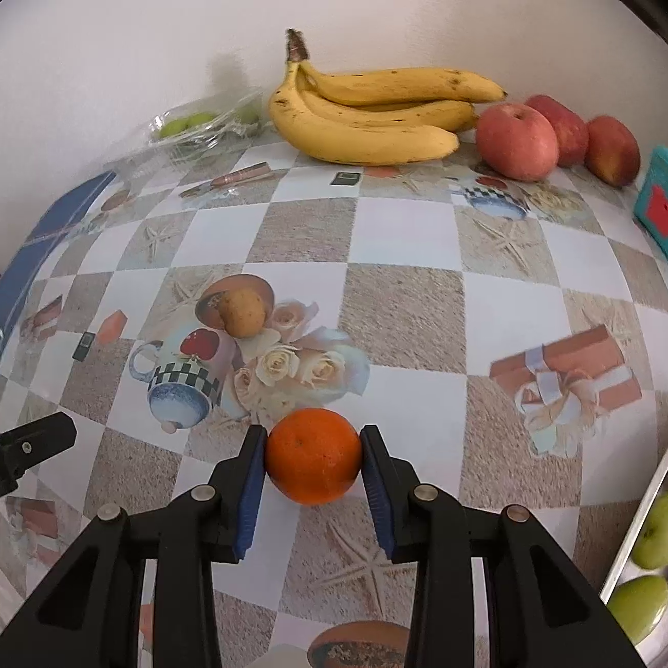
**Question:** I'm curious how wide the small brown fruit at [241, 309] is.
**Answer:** ~2 centimeters.

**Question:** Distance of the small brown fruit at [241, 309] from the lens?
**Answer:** ~15 centimeters.

